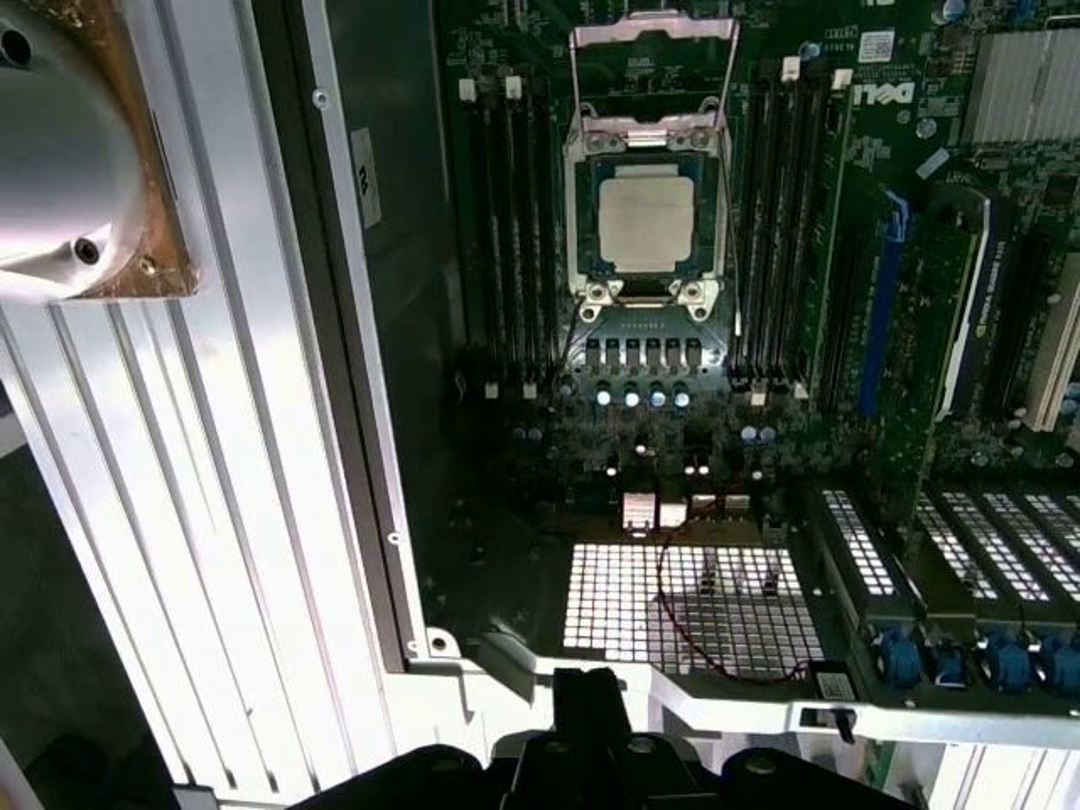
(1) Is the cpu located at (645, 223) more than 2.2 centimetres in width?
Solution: Yep.
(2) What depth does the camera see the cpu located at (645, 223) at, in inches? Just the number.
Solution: 12.2
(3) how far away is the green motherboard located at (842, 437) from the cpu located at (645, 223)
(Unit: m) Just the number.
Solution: 0.159
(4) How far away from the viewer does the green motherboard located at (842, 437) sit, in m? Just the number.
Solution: 0.356
